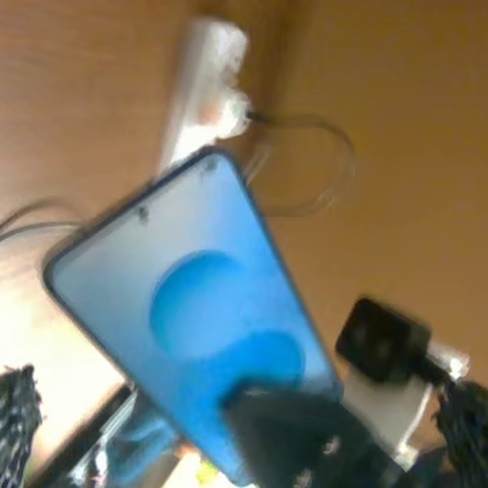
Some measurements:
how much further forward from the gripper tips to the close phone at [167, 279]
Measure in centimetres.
6.4 cm

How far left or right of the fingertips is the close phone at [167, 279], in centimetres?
left 2.8 cm

